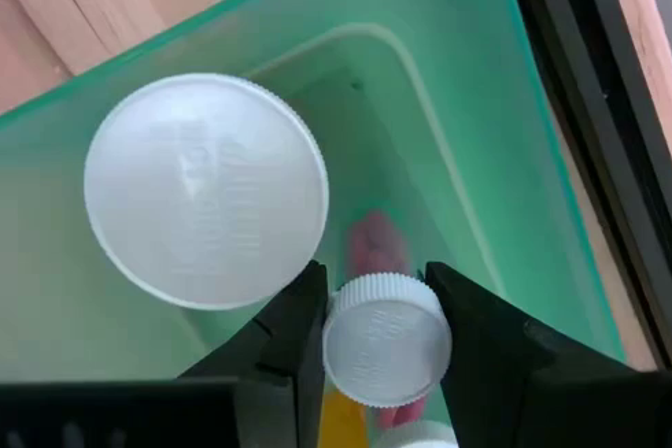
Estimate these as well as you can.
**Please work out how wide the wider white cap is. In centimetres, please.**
~4.4 centimeters

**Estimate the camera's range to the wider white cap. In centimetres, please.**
~8.1 centimeters

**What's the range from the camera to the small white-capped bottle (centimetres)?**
~8.6 centimeters

